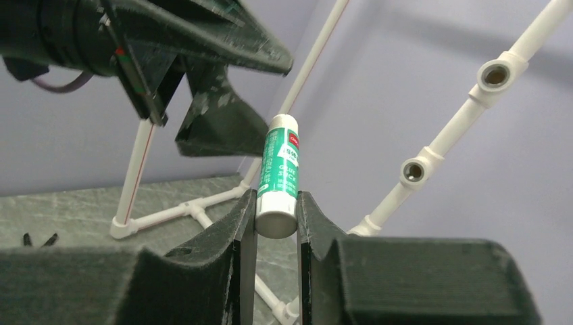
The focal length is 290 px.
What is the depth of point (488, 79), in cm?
36.0
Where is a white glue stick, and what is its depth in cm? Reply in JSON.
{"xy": [275, 217], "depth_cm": 12.3}
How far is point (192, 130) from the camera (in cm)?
21.2
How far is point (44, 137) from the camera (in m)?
0.585
